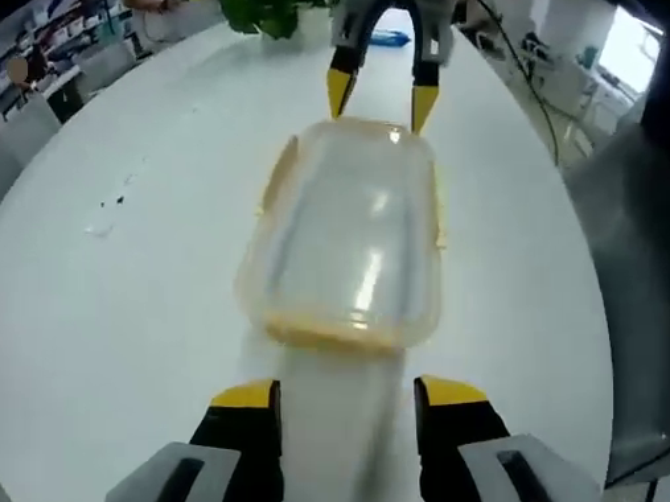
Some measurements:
The estimated depth of the white tabletop at column 112, row 317 from the camera is 19 cm.
The depth of the spot at pixel column 517, row 169 is 32 cm.
Looking through the camera, the spot at pixel column 459, row 58 is about 61 cm away.
Of the spot at pixel column 481, row 122 and the spot at pixel column 570, row 172, the more distant from the viewpoint is the spot at pixel column 481, row 122.
